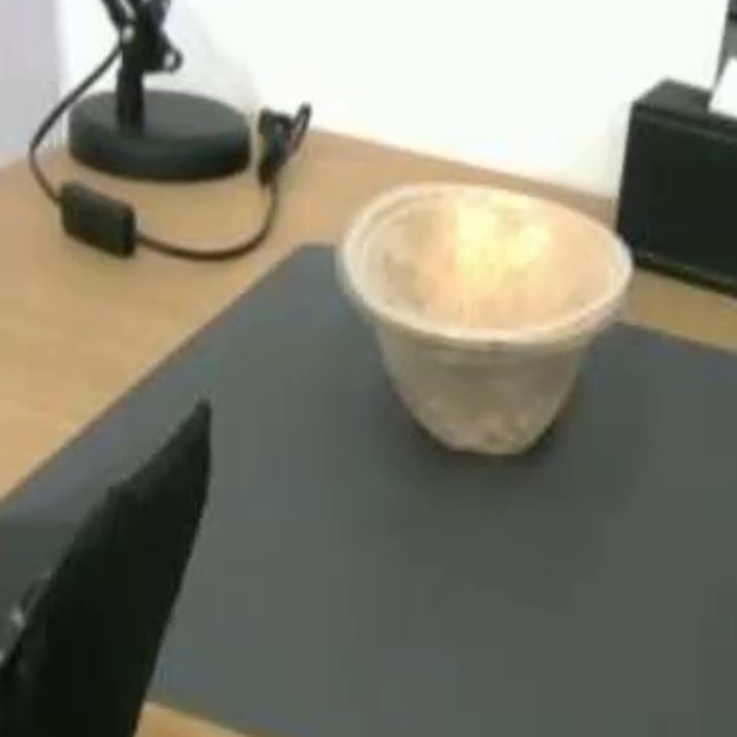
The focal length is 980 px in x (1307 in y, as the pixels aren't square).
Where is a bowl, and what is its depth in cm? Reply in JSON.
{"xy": [484, 292], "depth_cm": 57.3}
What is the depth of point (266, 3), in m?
0.96
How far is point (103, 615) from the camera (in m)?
0.10
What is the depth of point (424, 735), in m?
0.35
